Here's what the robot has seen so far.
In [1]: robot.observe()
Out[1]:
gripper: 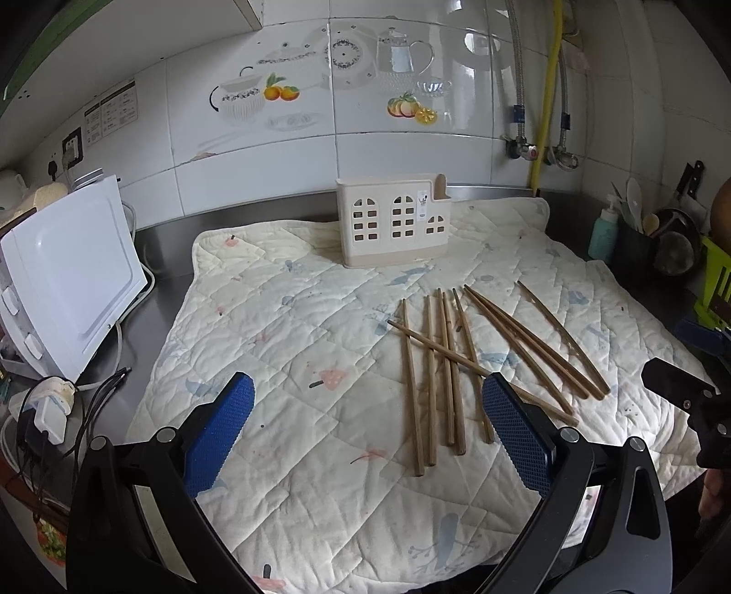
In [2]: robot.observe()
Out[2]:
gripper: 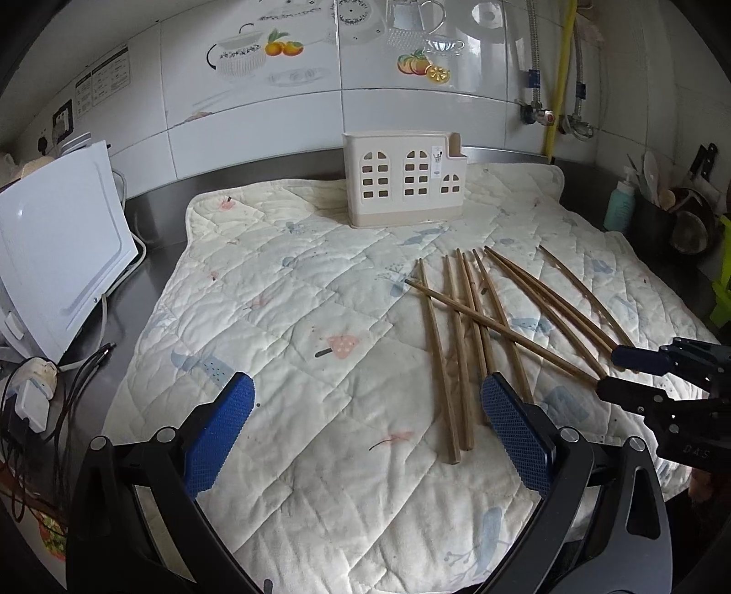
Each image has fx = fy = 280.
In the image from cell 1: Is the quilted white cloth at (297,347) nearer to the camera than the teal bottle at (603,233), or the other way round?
the quilted white cloth
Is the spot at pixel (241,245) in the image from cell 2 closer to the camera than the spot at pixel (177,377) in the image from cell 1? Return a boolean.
false
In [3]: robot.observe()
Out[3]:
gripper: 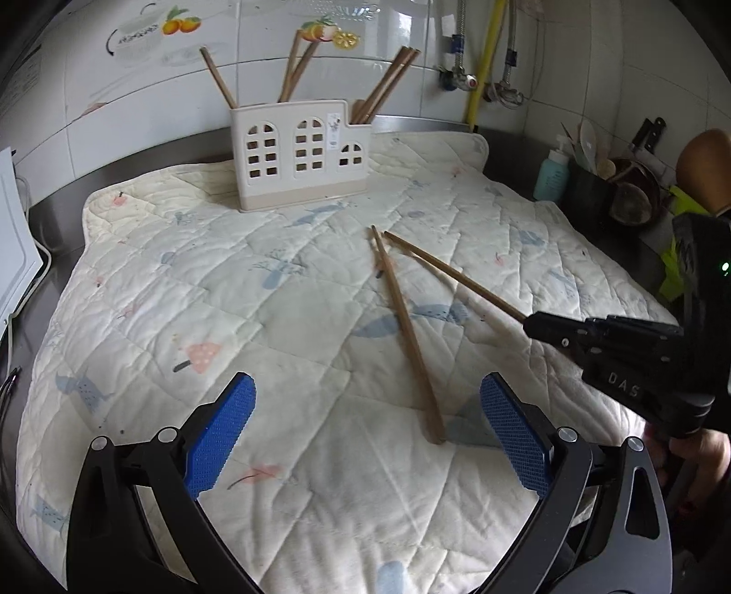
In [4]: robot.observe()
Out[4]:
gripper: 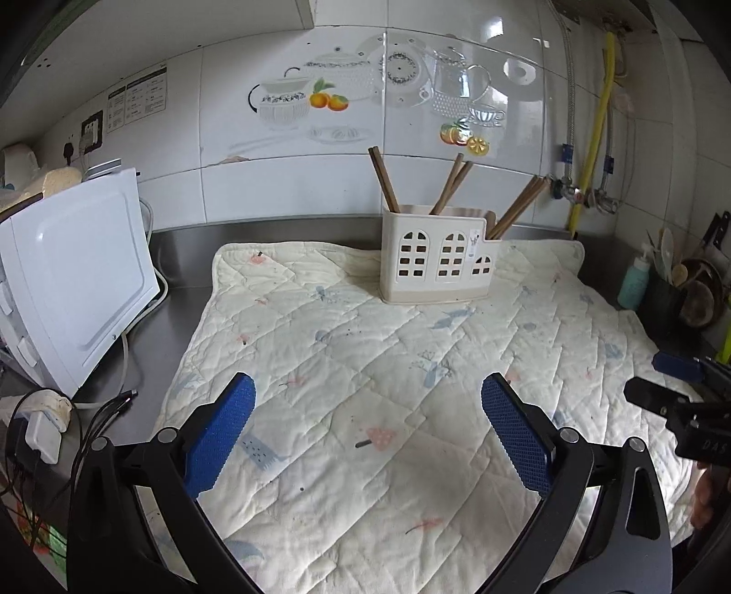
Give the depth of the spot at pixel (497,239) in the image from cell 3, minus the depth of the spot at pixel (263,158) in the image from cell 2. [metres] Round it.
-0.11 meters
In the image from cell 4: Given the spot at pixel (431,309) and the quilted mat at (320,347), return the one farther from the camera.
the spot at pixel (431,309)
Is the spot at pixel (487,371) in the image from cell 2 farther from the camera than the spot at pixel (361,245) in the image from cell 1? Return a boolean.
false
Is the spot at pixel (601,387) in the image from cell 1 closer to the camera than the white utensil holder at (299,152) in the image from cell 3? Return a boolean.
true
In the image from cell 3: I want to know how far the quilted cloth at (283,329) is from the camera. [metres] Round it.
0.19 meters
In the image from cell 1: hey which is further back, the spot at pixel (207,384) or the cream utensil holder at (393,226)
the cream utensil holder at (393,226)
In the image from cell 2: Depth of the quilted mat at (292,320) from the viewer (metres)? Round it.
0.26 meters
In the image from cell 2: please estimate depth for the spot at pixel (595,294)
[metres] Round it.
0.26 meters
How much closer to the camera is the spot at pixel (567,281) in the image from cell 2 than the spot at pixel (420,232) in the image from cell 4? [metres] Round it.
0.09 meters
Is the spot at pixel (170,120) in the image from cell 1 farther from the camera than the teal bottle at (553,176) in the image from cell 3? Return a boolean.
false
